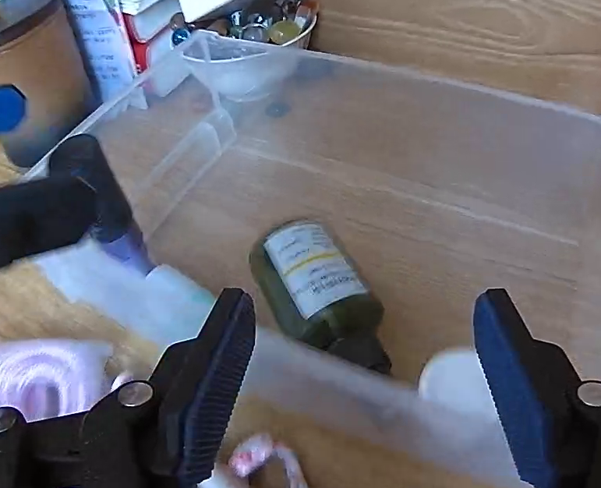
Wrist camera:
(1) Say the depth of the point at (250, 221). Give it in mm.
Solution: Approximately 275 mm.
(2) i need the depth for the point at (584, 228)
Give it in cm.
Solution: 23.2 cm or so.
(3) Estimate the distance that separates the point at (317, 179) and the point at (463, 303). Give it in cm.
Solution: Estimated: 11.7 cm.
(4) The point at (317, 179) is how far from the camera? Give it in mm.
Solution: 290 mm.
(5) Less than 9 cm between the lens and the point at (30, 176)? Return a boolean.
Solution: false
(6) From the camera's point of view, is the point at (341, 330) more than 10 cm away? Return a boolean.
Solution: true
